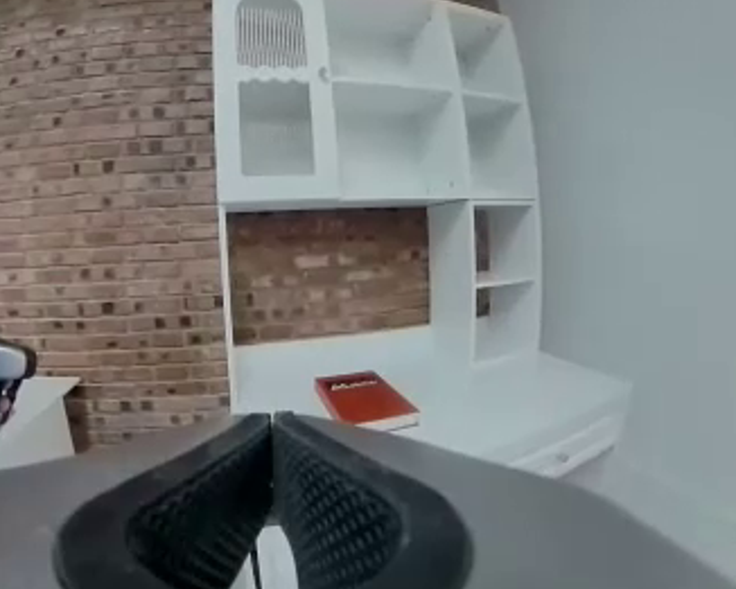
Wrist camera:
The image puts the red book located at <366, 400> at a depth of 80.7 cm.
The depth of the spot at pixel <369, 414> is 74.8 cm.
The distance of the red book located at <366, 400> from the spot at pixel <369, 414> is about 6.1 cm.
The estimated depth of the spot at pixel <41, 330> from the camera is 81.2 cm.
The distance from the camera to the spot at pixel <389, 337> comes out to 121.2 cm.
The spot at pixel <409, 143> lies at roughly 115.3 cm from the camera.
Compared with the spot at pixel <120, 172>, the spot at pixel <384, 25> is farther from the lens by 12.9 cm.
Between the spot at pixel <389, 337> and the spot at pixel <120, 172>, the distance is 106.4 cm.
